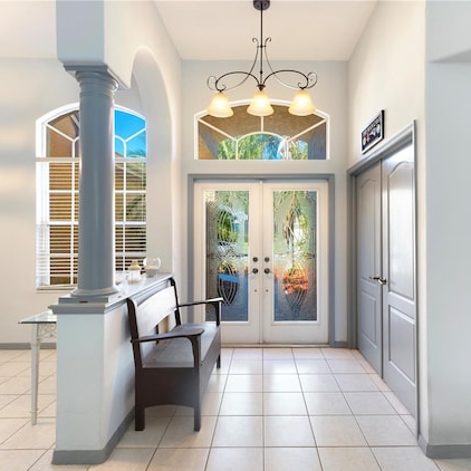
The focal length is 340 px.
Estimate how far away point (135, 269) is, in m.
3.068
